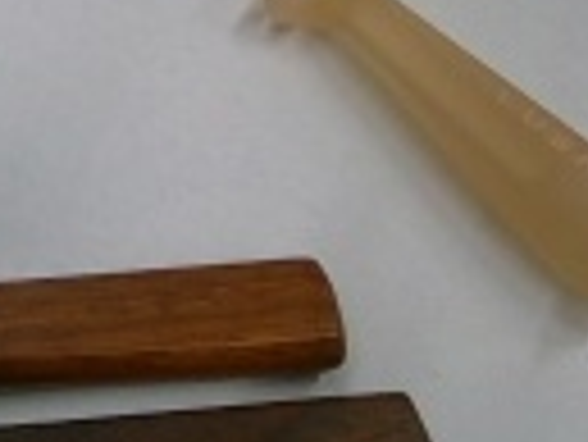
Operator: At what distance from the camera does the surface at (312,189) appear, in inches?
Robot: approximately 6.8 in
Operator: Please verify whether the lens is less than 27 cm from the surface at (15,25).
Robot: yes
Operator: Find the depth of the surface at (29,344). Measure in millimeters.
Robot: approximately 131 mm
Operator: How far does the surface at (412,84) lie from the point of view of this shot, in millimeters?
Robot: approximately 177 mm
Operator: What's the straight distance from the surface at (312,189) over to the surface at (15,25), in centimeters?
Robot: approximately 6.0 cm
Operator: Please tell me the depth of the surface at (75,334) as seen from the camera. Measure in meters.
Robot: approximately 0.133 m
